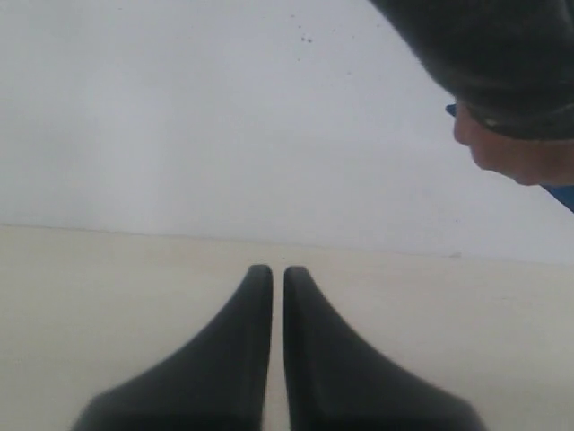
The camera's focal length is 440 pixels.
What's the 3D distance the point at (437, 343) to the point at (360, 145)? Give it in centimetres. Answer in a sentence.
Measured in 3D, the distance from the point at (437, 343) to the point at (360, 145) is 26.8 centimetres.
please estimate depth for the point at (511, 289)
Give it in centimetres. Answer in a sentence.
The point at (511, 289) sits 62.6 centimetres from the camera.
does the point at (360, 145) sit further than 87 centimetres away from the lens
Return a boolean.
False
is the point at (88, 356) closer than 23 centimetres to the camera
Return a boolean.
False
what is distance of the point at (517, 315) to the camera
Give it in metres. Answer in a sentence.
In this image, the depth of the point at (517, 315) is roughly 0.565 metres.
